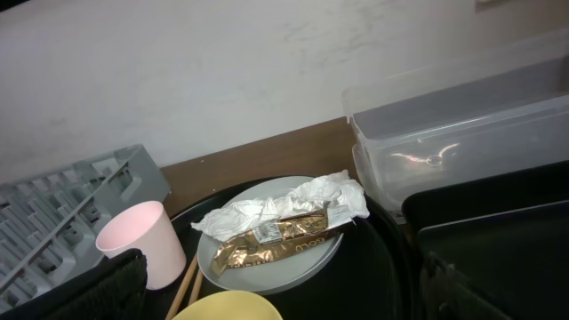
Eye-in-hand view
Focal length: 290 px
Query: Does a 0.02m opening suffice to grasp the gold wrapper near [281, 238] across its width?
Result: no
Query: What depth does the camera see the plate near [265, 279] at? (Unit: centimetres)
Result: 30.5
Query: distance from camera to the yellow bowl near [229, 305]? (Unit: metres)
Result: 0.238
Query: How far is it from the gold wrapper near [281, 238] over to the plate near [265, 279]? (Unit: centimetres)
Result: 4.6
